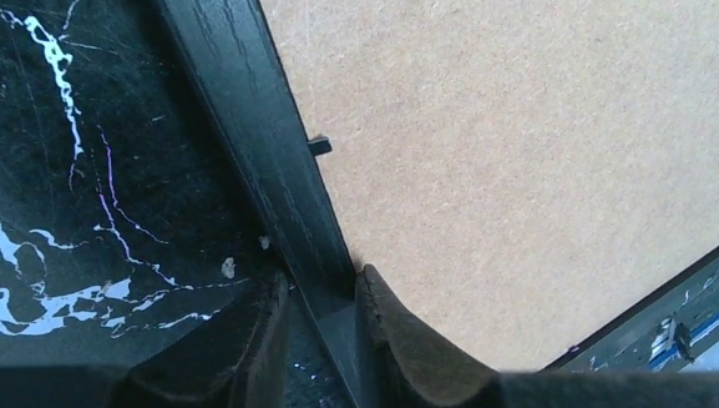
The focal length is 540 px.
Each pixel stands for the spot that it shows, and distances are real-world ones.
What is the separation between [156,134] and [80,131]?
14mm

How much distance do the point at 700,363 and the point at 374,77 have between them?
1.605ft

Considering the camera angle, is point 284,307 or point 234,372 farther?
point 284,307

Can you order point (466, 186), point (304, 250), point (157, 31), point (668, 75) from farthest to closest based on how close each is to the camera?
point (668, 75), point (466, 186), point (304, 250), point (157, 31)

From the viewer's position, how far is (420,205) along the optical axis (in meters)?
0.16

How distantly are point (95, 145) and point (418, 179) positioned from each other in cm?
8.3

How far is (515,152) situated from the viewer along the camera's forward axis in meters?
0.17

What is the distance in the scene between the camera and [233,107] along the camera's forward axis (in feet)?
0.36

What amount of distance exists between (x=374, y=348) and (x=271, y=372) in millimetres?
27

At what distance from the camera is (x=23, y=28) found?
0.09 m

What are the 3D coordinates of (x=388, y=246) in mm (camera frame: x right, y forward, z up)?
(8, 161, -13)

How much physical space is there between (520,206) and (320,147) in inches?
3.40

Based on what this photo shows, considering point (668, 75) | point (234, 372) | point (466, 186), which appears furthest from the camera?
point (668, 75)

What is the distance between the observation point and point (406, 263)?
0.560 feet

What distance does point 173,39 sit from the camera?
9.7 centimetres

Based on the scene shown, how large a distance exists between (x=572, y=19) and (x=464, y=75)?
0.04 metres

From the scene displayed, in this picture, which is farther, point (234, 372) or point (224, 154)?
point (224, 154)

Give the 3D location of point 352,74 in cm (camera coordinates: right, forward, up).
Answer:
(-0.2, 12.0, 2.9)

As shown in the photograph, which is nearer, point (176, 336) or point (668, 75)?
point (176, 336)

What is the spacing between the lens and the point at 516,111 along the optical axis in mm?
155

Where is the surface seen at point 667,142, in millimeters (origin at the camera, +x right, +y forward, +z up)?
(116, 209, 23)

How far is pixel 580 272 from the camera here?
0.776 feet

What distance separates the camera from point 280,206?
13.0 cm
